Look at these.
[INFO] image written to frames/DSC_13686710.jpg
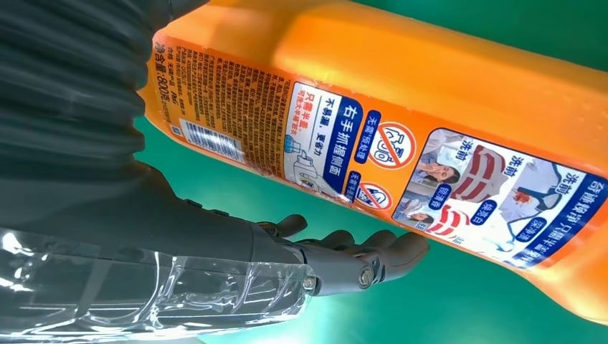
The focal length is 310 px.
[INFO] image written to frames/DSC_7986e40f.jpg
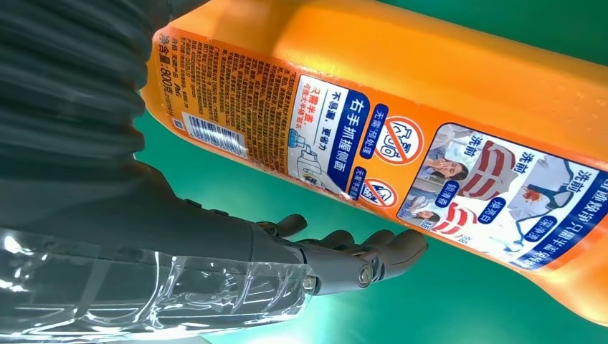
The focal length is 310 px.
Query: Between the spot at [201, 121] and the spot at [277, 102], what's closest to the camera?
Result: spot at [277, 102]
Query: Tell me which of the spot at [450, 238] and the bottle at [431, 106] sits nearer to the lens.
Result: bottle at [431, 106]
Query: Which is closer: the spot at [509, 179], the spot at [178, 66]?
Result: spot at [509, 179]
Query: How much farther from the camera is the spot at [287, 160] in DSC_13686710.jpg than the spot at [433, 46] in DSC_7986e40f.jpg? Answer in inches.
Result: 1.4
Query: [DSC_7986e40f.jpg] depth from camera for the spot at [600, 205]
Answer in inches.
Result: 3.5
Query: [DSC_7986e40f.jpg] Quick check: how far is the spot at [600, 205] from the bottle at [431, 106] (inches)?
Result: 2.2
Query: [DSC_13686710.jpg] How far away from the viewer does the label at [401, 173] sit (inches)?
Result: 4.3
